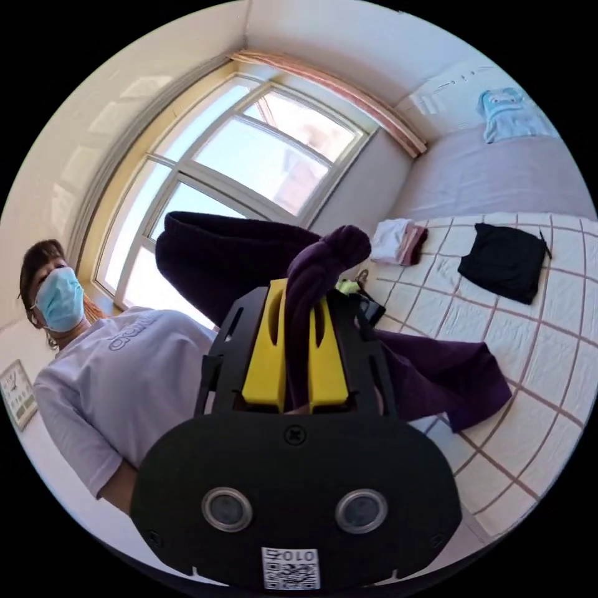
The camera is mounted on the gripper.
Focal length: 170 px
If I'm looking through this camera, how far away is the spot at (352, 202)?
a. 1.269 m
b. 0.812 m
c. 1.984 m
a
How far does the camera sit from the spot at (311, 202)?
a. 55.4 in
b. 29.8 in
a
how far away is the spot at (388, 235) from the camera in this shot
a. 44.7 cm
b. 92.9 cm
b
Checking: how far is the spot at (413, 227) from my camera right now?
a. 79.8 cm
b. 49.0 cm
a
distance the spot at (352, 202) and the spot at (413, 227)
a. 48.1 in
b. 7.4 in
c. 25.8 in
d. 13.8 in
c
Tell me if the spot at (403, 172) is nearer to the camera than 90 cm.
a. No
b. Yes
a
